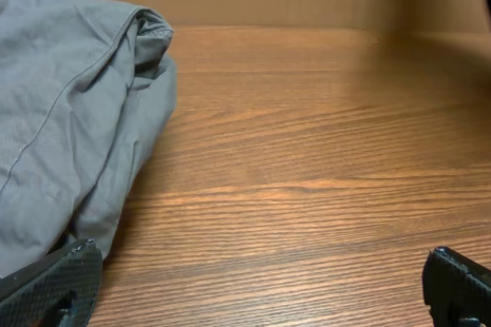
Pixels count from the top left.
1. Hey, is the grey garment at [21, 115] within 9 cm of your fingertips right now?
Nope.
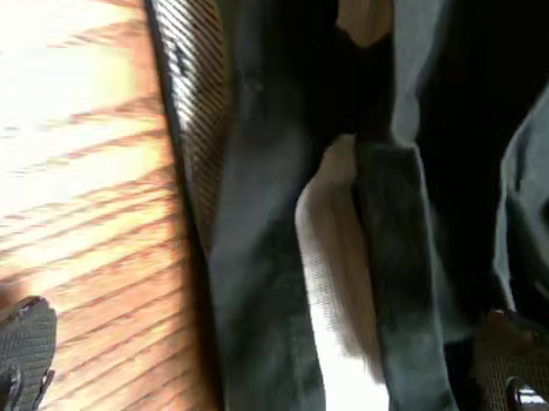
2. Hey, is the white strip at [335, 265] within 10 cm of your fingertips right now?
Yep.
